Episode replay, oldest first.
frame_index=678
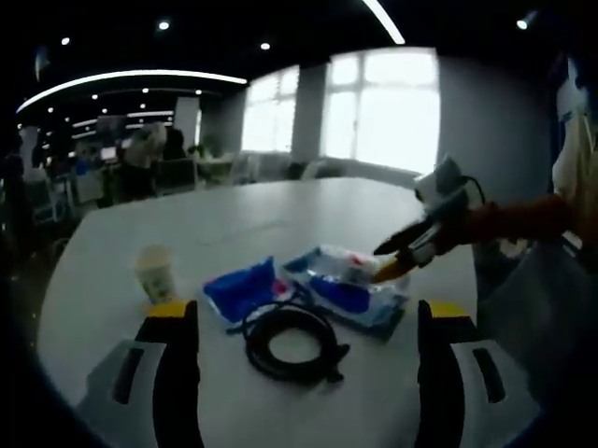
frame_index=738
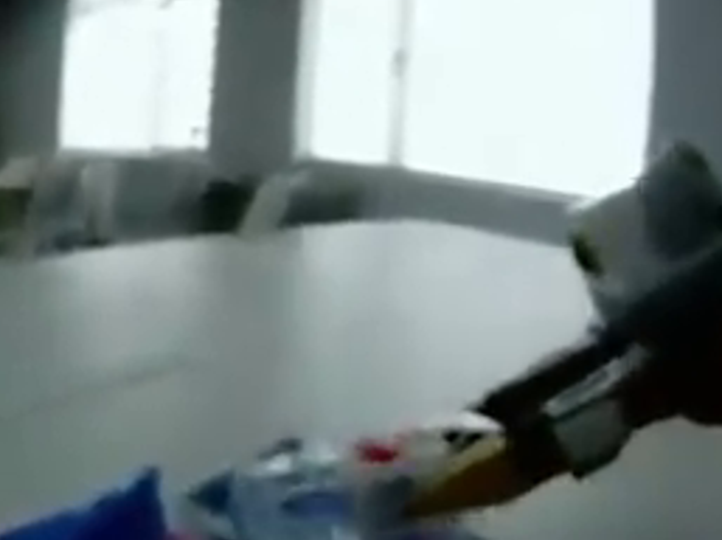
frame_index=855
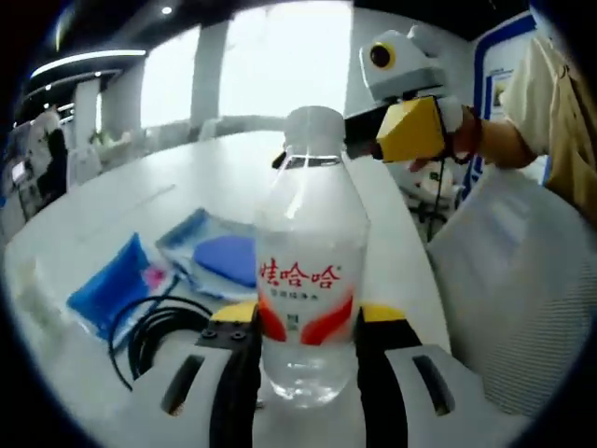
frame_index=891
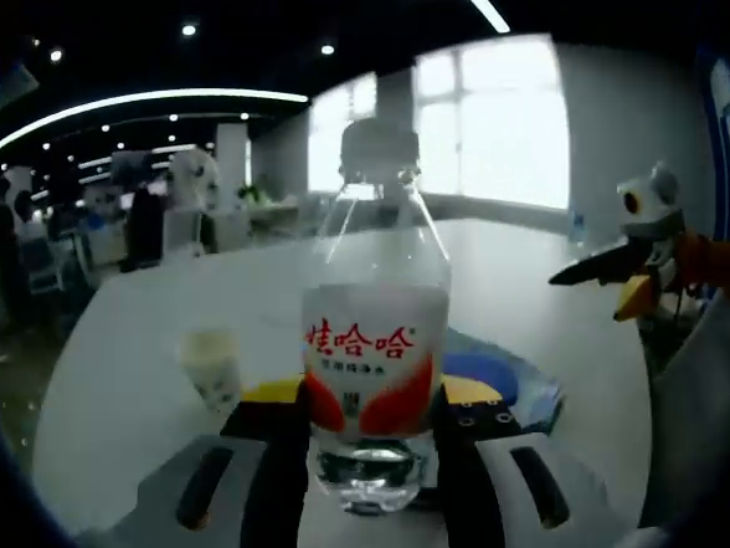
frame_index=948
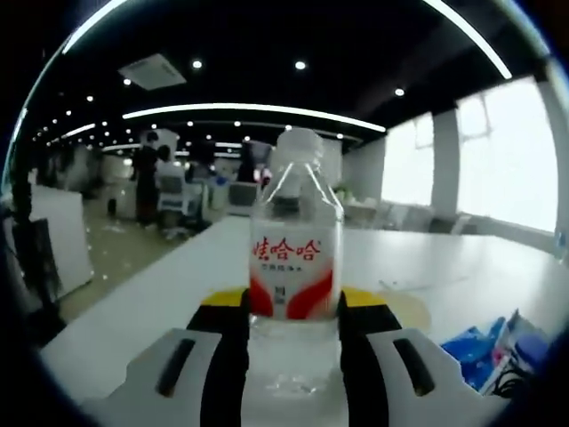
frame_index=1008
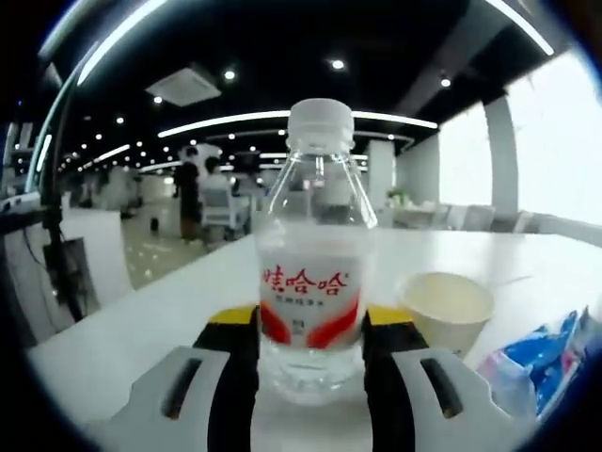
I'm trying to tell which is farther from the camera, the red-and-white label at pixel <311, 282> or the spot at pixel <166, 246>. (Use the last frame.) I'd go with the spot at pixel <166, 246>.
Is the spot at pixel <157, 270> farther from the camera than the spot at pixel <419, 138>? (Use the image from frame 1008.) Nope.
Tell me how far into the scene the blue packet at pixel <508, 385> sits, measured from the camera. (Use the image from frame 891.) The blue packet at pixel <508, 385> sits about 0.25 meters away.
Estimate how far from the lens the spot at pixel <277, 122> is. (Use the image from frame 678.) It's roughly 3.44 meters from the lens.
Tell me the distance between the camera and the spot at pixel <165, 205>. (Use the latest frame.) 3.63 meters from the camera.
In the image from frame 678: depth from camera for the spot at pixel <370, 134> It's roughly 2.35 meters from the lens.
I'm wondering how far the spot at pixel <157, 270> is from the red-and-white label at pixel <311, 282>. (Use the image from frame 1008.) Roughly 2.66 meters.
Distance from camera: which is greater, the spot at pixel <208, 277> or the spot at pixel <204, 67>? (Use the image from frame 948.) The spot at pixel <204, 67> is more distant.
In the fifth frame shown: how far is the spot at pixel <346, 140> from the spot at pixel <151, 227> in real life About 5.70 meters.
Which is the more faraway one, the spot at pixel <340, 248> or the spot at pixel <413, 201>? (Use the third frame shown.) It would be the spot at pixel <413, 201>.
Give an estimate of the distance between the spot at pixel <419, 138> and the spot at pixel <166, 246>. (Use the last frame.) Somewhere around 6.32 meters.
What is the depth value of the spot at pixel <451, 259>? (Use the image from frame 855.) It's roughly 0.22 meters from the lens.
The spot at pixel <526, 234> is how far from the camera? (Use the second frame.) That's 2.45 meters.
